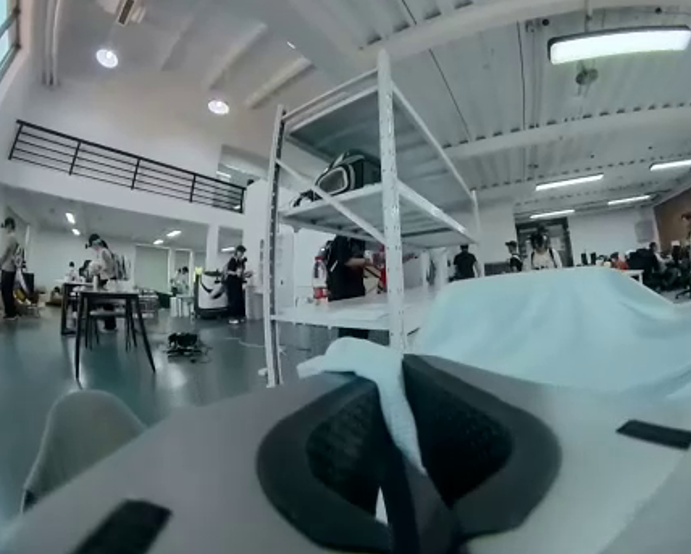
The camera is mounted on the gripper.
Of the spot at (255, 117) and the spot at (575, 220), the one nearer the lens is the spot at (575, 220).
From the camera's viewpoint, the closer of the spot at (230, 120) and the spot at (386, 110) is the spot at (386, 110).
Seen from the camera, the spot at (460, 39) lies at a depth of 1.17 meters.
